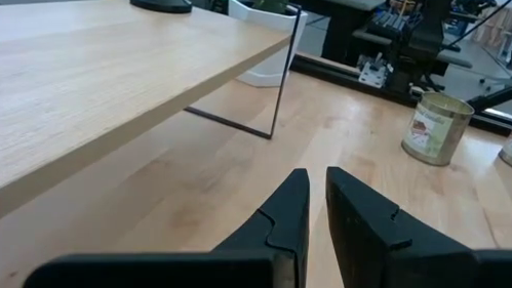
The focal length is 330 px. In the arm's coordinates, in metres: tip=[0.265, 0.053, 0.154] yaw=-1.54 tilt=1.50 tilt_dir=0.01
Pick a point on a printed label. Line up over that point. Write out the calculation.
Printed label: pixel (430, 124)
Going straight down, the gripper lands: below the image
Error right in the image ≈ 0.224 m
Error up in the image ≈ 0.339 m
Image right, in the arm's axes = (cos(yaw), sin(yaw)) = (cos(-1.54), sin(-1.54)) = (0.031, -1.000)
Image up, in the arm's axes = (-sin(yaw), cos(yaw)) = (1.000, 0.031)
Move = error right × image right + error up × image up = 0.224 × (0.031, -1.000) + 0.339 × (1.000, 0.031) = (0.346, -0.213) m
Target = tip + move = (0.265, 0.053) + (0.346, -0.213) = (0.611, -0.160) m
Length of the move = √(0.346² + (-0.213)²) = 0.406 m
Already lined up (within 0.02 m)? 0.406 ≥ 0.02, so no
